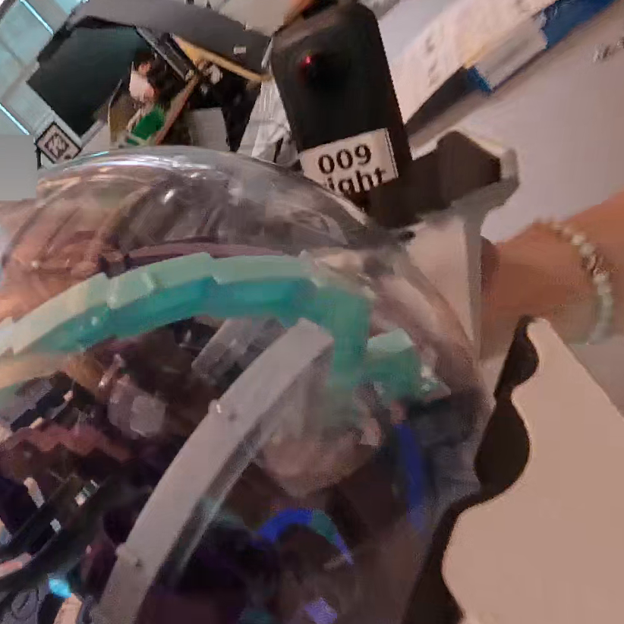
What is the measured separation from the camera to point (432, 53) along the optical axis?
1036 mm

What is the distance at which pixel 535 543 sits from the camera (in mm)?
81

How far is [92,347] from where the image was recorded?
0.354ft

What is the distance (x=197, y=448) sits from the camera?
0.346 feet

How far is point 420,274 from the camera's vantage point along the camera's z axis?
14.5 centimetres

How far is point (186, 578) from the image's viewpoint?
108 mm

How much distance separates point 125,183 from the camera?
0.438 feet
